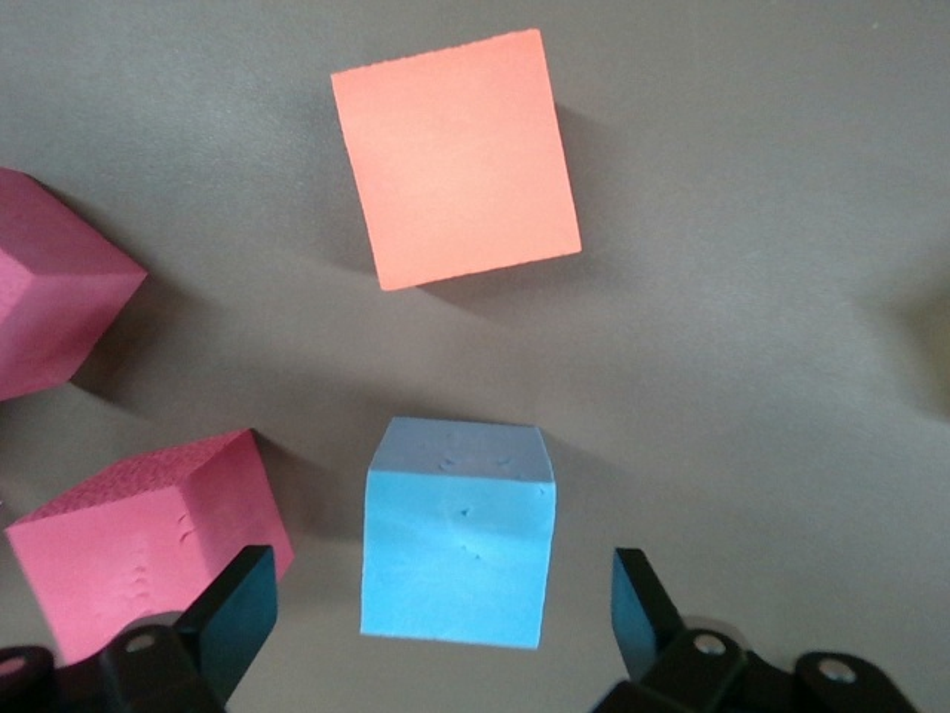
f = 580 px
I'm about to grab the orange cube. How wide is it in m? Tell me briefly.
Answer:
That'd be about 0.059m.
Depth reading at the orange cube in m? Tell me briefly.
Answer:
About 0.160m.
